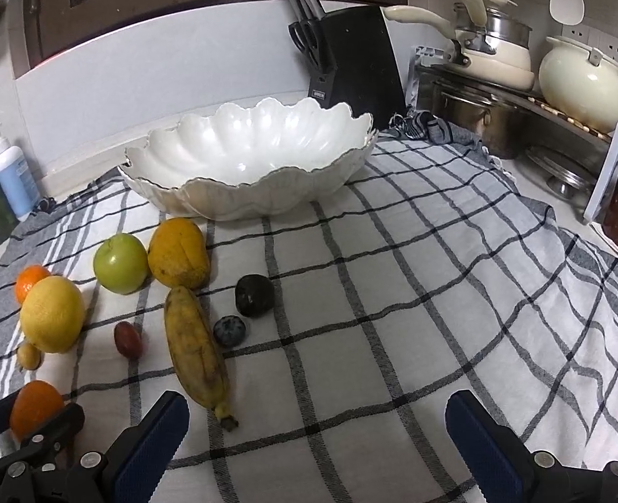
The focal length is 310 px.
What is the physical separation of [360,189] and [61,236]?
0.381 metres

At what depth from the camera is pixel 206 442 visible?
0.457ft

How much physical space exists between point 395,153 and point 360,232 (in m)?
0.219

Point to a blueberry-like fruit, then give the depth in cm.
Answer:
(230, 331), 18.4 cm

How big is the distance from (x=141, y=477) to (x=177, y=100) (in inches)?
21.45

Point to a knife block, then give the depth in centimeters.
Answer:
(352, 55), 40.2 centimeters

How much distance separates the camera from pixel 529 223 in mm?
287

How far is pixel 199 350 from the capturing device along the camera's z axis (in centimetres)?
16.0

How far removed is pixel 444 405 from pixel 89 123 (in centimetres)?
61.2

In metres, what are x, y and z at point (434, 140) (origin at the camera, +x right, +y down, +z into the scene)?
(0.205, -0.192, 0.469)

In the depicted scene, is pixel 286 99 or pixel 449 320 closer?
pixel 449 320

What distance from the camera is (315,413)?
153 millimetres

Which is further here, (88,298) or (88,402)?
(88,298)

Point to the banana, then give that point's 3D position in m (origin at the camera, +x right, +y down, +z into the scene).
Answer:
(198, 353), at (-0.062, 0.055, 0.159)

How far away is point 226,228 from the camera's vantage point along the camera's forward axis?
0.954 feet

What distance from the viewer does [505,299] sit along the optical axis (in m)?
0.212

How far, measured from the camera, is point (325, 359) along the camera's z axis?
0.180 meters

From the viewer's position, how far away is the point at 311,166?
0.379 meters

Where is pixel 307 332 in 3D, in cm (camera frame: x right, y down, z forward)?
(-0.1, 5.2, 19.7)

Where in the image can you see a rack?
(558,117)
